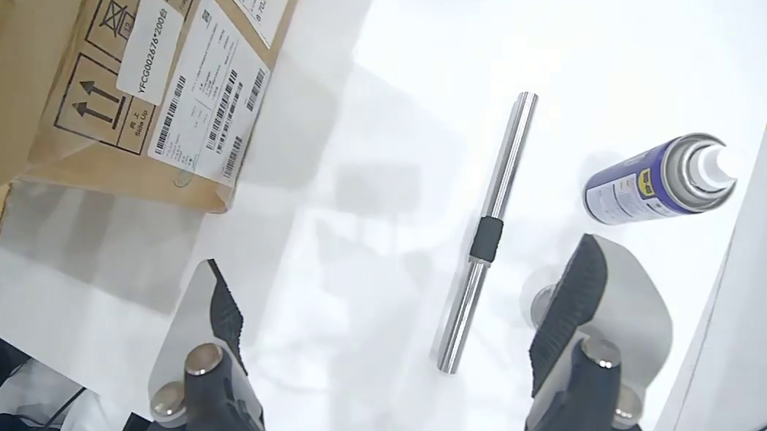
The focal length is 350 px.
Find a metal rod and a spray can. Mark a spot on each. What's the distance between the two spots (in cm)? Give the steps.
Metal rod: pixel (489, 231), depth ≈ 26.4 cm
Spray can: pixel (656, 186), depth ≈ 19.2 cm
Gap across the image ≈ 8.4 cm
Depth gap = 26.4 - 19.2 = 7.2 cm
Total distance = sqrt(gap across the image^2 + depth gap^2) = sqrt(8.4^2 + 7.2^2) = 11.1 cm
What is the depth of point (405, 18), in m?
0.285
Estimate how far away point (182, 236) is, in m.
0.285
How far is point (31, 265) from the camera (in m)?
0.287
